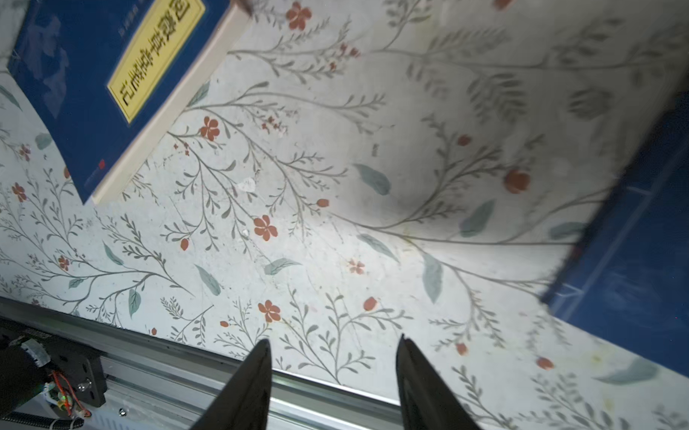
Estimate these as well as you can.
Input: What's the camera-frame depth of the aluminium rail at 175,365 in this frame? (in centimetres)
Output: 24.1 centimetres
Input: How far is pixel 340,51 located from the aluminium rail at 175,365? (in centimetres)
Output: 29.0 centimetres
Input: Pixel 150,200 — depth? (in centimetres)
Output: 20.3 centimetres
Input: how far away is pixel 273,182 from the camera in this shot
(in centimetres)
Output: 17.1 centimetres
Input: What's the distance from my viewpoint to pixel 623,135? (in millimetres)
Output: 121 millimetres
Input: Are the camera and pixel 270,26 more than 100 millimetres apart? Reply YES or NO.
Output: YES
